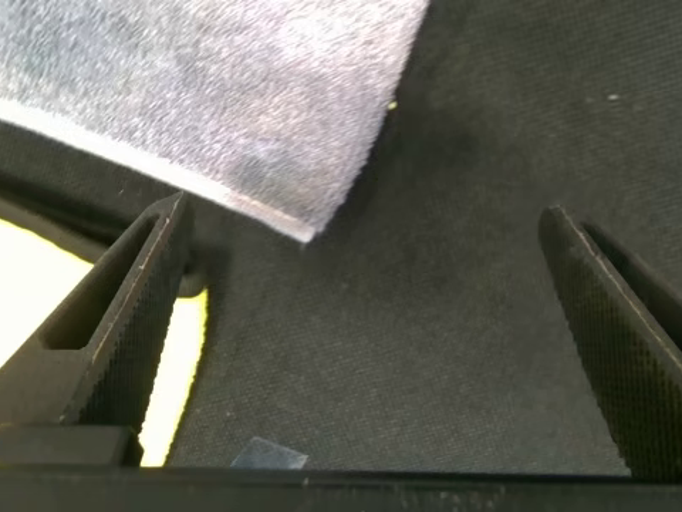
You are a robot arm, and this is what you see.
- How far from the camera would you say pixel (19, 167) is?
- Seen from the camera, pixel (19, 167) lies at a depth of 5.9 in.
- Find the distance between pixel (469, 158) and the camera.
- In camera coordinates, pixel (469, 158) has a depth of 5.9 in.
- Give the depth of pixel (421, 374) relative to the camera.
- The range from the camera to pixel (421, 374) is 6.5 in.
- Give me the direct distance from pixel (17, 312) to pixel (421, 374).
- The estimated distance from pixel (421, 374) to pixel (17, 312) is 5.6 in.
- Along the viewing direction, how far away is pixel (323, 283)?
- The range from the camera to pixel (323, 283) is 6.2 in.
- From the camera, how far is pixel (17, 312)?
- The distance between the lens and pixel (17, 312) is 6.0 in.
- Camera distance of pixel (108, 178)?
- Looking through the camera, pixel (108, 178) is about 5.9 in away.
